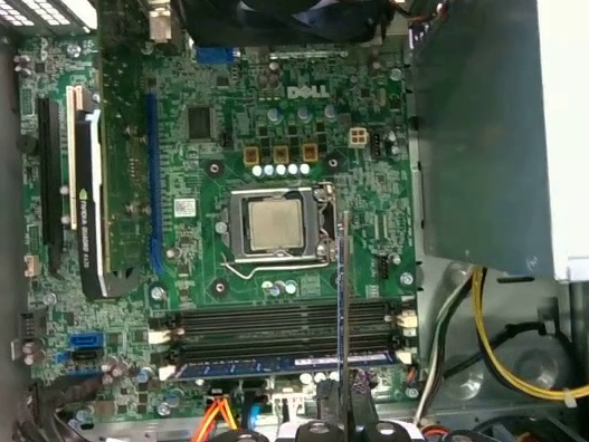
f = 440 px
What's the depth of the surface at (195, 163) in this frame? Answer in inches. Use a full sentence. Looking through the camera, the surface at (195, 163) is about 11.1 in away.
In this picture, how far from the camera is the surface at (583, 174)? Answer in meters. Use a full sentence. The z-distance from the camera to the surface at (583, 174) is 0.140 m.
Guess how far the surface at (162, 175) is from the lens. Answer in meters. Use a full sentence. The z-distance from the camera to the surface at (162, 175) is 0.283 m.
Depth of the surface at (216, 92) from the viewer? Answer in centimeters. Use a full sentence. The surface at (216, 92) appears at a camera distance of 28.4 cm.
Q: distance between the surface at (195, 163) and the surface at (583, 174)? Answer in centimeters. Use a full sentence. Between the surface at (195, 163) and the surface at (583, 174), the distance is 21.4 cm.
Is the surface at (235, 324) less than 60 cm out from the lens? Yes.
